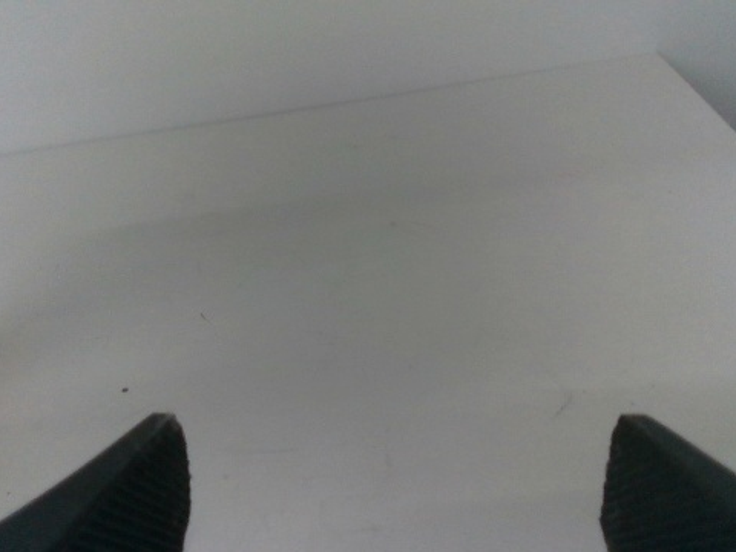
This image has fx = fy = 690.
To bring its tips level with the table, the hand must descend 5.6 in.
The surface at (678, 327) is 0.0 in above the table.
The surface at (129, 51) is 2.9 in above the table.
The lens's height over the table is 9.3 in.
